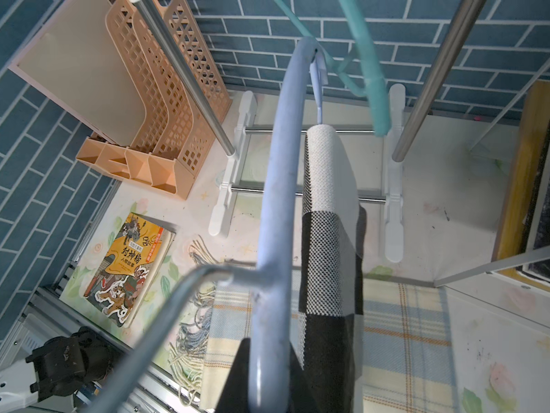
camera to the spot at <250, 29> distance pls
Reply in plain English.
Somewhere near 22.7 in.

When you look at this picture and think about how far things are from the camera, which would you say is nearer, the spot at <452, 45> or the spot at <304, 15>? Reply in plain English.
The closer one is the spot at <452, 45>.

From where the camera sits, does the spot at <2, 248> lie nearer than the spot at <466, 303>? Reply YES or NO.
NO

